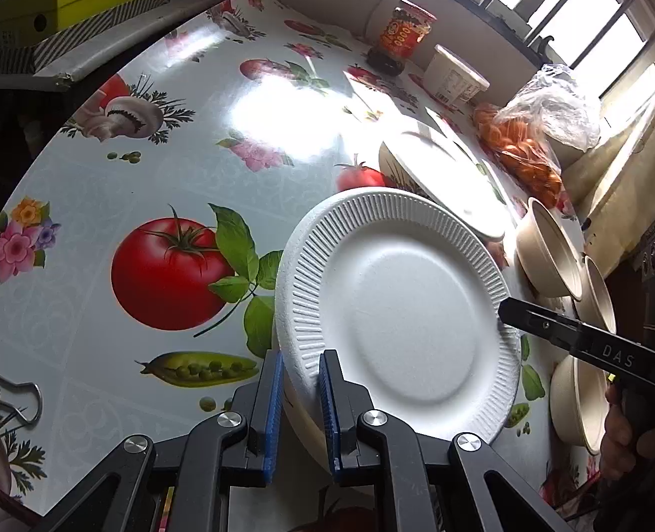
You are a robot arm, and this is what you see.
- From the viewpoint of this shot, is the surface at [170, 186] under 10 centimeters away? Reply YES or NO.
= NO
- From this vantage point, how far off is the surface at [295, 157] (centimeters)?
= 22.9
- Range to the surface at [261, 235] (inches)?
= 7.2
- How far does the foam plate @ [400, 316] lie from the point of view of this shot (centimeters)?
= 17.2
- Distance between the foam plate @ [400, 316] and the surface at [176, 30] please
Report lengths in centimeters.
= 35.2
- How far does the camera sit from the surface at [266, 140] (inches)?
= 8.9
